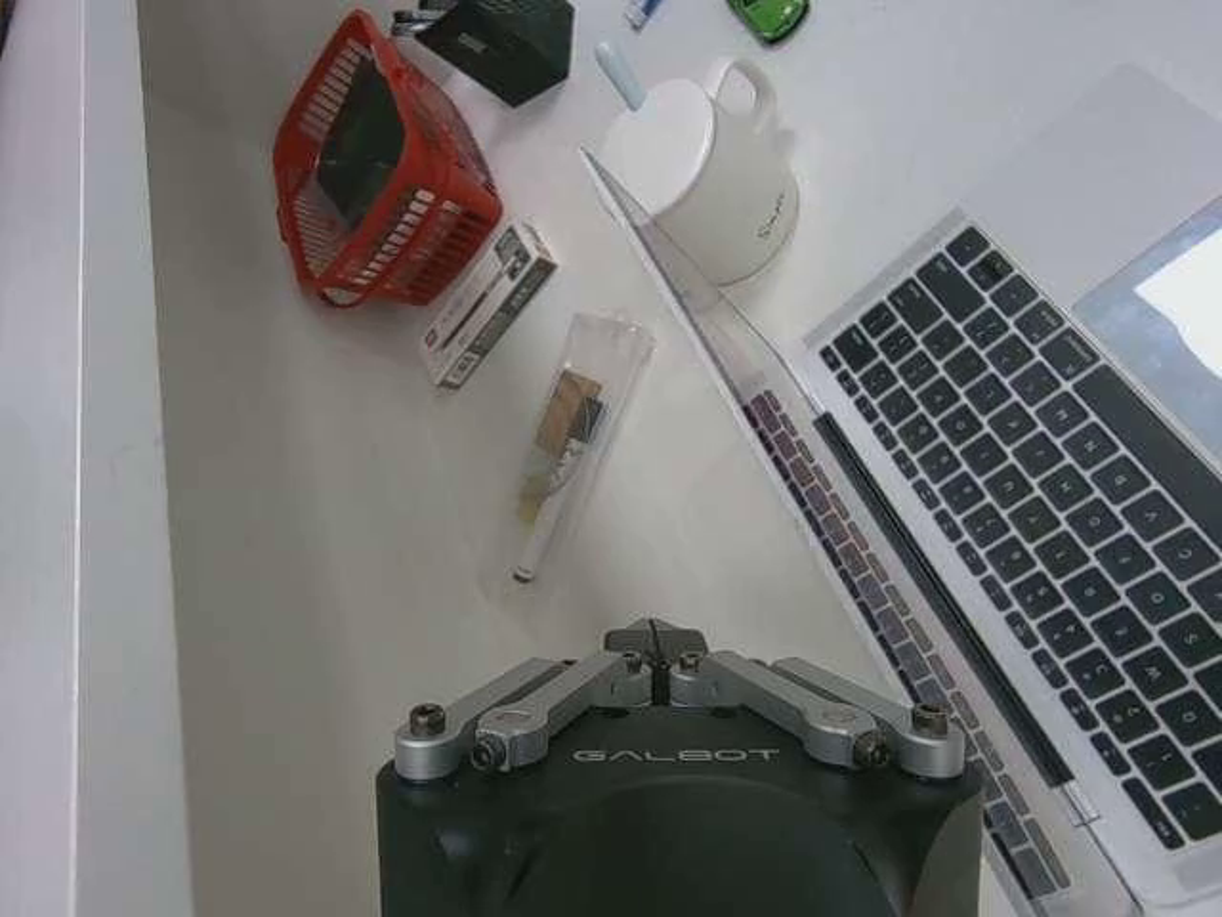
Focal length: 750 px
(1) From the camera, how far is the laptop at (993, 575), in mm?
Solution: Measured from the camera, the laptop at (993, 575) is 348 mm away.
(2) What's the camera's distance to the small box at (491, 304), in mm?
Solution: The z-distance from the camera to the small box at (491, 304) is 615 mm.
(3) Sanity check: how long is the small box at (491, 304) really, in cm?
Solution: The longest measurement of the small box at (491, 304) is around 15.2 cm.
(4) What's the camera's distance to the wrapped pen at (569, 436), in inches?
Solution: From the viewpoint of this photo, the wrapped pen at (569, 436) is 21.2 in away.
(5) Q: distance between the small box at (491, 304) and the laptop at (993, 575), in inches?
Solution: The distance from the small box at (491, 304) to the laptop at (993, 575) is 16.8 in.
